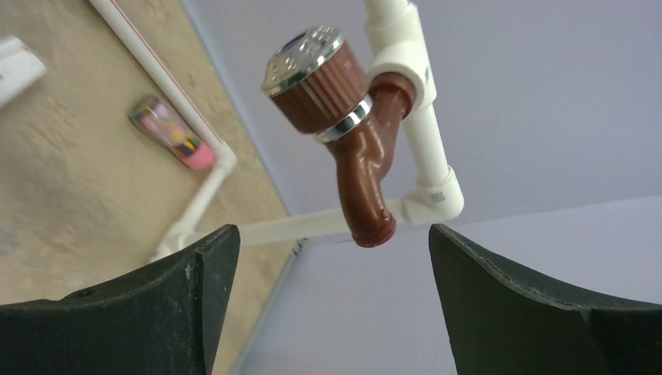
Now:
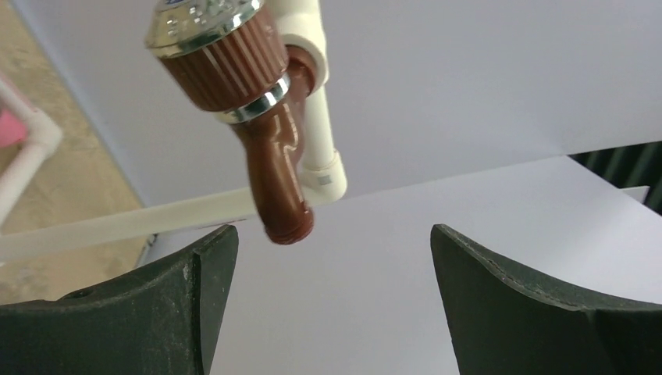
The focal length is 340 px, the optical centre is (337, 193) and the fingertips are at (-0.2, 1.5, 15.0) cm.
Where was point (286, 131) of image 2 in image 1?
[372, 147]
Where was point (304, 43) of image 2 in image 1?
[401, 68]
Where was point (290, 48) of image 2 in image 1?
[388, 74]
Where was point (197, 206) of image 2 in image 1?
[325, 218]
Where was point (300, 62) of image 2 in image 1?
[396, 86]
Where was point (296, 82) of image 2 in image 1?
[390, 104]
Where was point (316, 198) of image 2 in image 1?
[431, 215]
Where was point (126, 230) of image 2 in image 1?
[269, 234]
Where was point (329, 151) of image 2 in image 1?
[442, 169]
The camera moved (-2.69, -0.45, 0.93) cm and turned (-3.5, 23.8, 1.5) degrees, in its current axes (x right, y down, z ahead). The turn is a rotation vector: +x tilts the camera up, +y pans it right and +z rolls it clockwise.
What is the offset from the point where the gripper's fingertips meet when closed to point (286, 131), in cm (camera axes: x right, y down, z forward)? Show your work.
In image 1: (372, 147)
Lens distortion: small
Corrected for the turn = (372, 147) rotated by (3.5, -23.8, -1.5) degrees = (225, 124)
Parallax in x = 225 - 286 = -61 px
Pixels from centre = 225 - 337 = -112 px
Depth = (focal length * move right - pixels from centre * move ahead) / parallax = (340 * (-2.69) - (-112) * 0.93) / (-61) = (-914.6 - (-104.16)) / (-61) = -810.44 / (-61) = 13.3 cm
Right of the camera = (x - centre x) * depth / focal length = (286 - 337) * 13.3 / 340 = -2.0 cm
Down from the camera = (y - centre y) * depth / focal length = (131 - 193) * 13.3 / 340 = -2.4 cm
Offset = (right, down, depth) - fingertips = (-2.0, -2.4, 13.3) - (-0.2, 1.5, 15.0) = (-1.8, -3.9, -1.7) cm
If I closed now, would that point be between the fingertips? no
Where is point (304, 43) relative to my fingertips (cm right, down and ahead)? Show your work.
In image 1: (401, 68)
Lens distortion: small
Corrected for the turn = (401, 68) rotated by (3.5, -23.8, -1.5) degrees = (254, 42)
Parallax in x = 254 - 304 = -50 px
Pixels from centre = 254 - 337 = -83 px
Depth = (focal length * move right - pixels from centre * move ahead) / parallax = (340 * (-2.69) - (-83) * 0.93) / (-50) = (-914.6 - (-77.19)) / (-50) = -837.41 / (-50) = 16.7 cm
Right of the camera = (x - centre x) * depth / focal length = (304 - 337) * 16.7 / 340 = -1.6 cm
Down from the camera = (y - centre y) * depth / focal length = (43 - 193) * 16.7 / 340 = -7.4 cm
Offset = (right, down, depth) - fingertips = (-1.6, -7.4, 16.7) - (-0.2, 1.5, 15.0) = (-1.4, -8.9, 1.7) cm
If I closed now, would that point be between the fingertips? no
